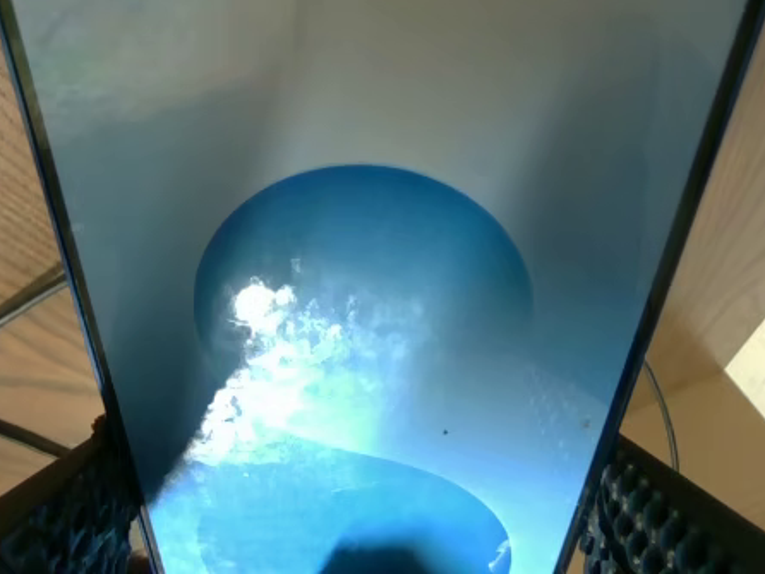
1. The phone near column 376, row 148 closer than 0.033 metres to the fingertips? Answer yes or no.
no
